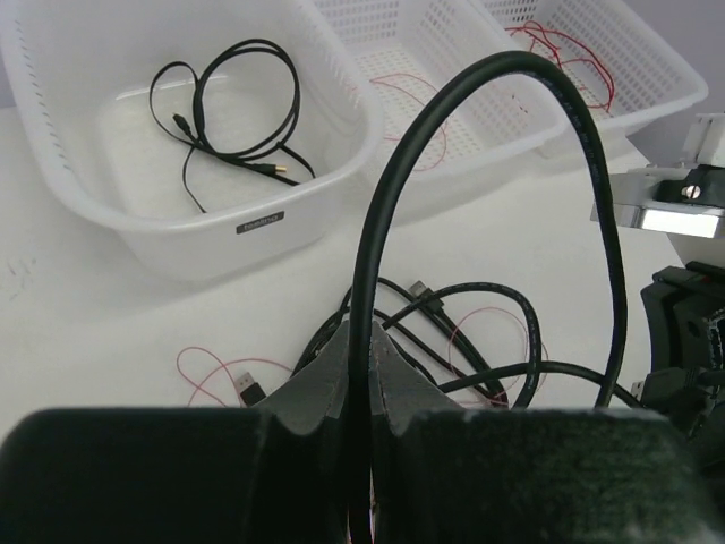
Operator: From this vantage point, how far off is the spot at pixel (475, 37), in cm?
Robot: about 60.5 centimeters
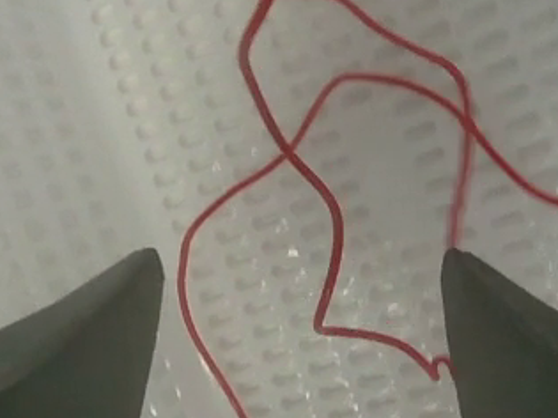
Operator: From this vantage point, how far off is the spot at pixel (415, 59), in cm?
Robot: about 22.5 centimeters
